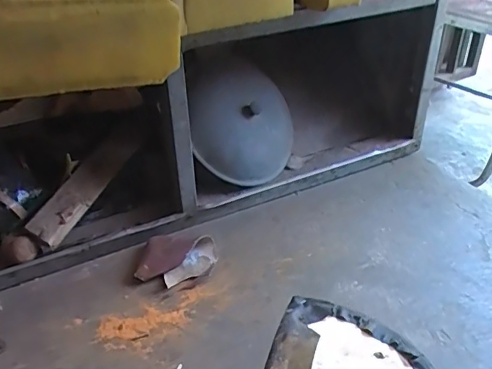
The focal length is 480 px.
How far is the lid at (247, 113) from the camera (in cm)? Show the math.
Edge pixels: (239, 57), (239, 185)
True size: about 27.2 cm
Size in pixels = 185 - 57 = 128 px
Distance from the camera = focal length * true size / size in pixels = 480 * 27.2 / 128 = 102.0 cm
